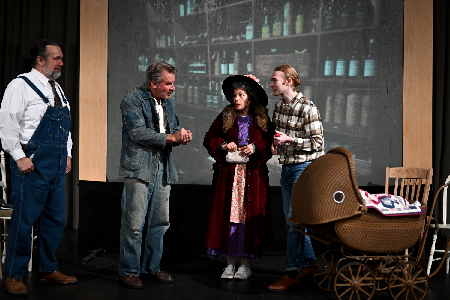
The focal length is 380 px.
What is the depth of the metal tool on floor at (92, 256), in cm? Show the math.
Edges: (82, 262), (104, 249)
Physical size ≈ 25.6 cm
Apparent size = √((104 - 82)² + (262 - 249)²) = 26 px
Depth = focal length × physical size / apparent size = 380 × 25.6 / 26 = 374.2 cm
